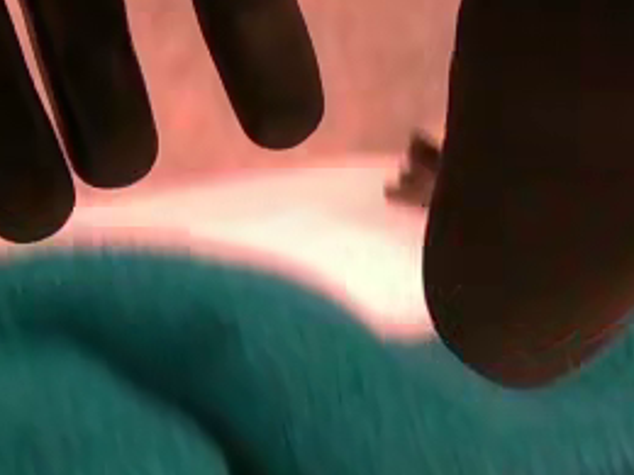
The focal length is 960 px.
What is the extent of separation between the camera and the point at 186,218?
0.728m

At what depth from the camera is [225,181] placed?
0.892 m

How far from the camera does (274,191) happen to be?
0.843 metres

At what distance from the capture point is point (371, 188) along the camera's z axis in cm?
84.7
